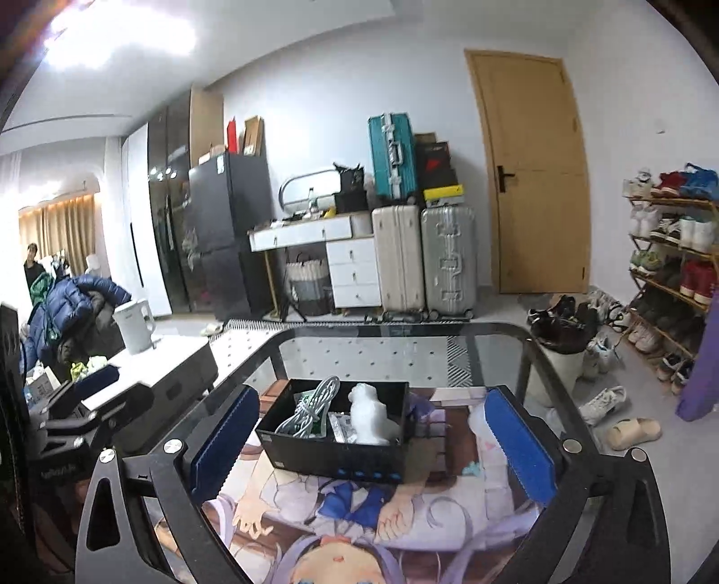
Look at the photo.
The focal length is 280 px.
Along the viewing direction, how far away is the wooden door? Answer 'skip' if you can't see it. 1674 millimetres
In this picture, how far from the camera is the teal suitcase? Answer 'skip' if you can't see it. 1519 millimetres
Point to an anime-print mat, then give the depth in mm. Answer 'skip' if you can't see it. (359, 516), 236 millimetres
